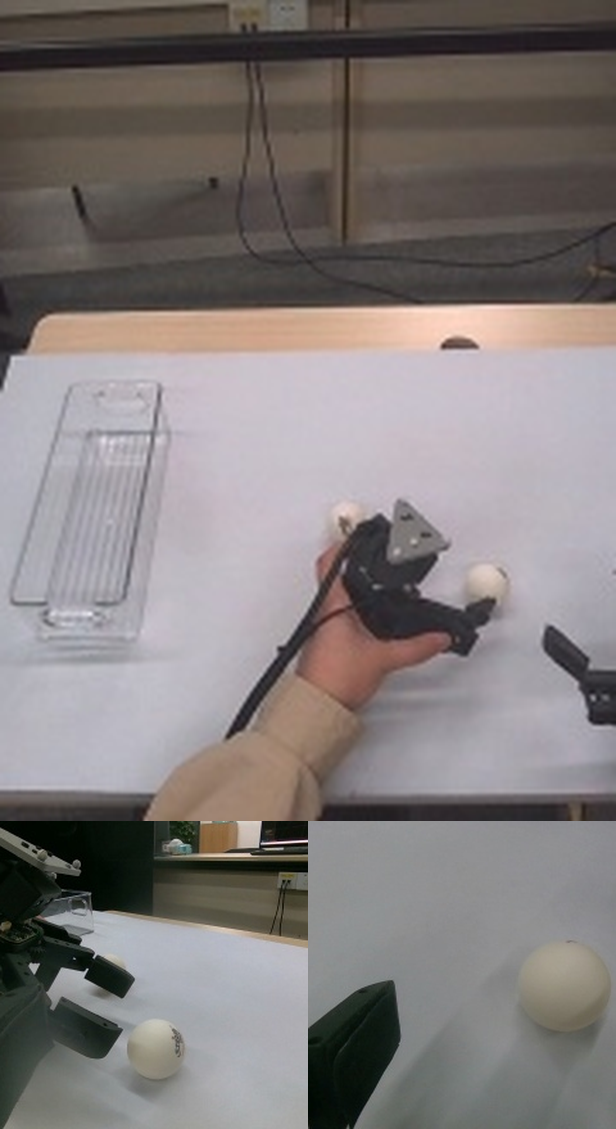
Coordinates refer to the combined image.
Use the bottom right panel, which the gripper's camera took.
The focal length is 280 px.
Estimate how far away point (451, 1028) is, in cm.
13.0
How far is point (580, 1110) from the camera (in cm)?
11.3
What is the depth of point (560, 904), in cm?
19.5
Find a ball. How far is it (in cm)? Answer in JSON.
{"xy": [565, 987], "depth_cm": 10.8}
